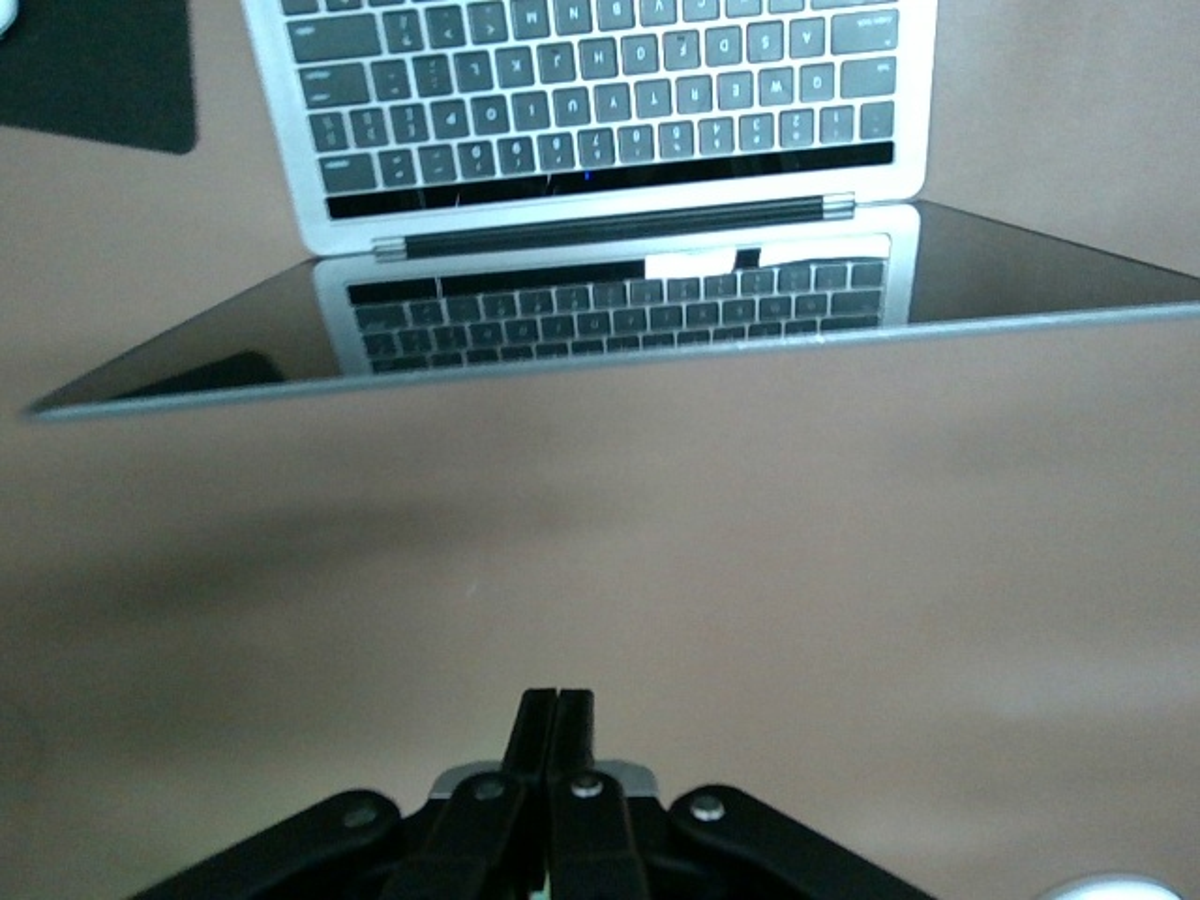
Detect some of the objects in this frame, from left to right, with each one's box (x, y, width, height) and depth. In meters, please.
black mouse pad: [0, 0, 197, 154], 0.323 m
silver laptop: [244, 0, 692, 259], 0.331 m

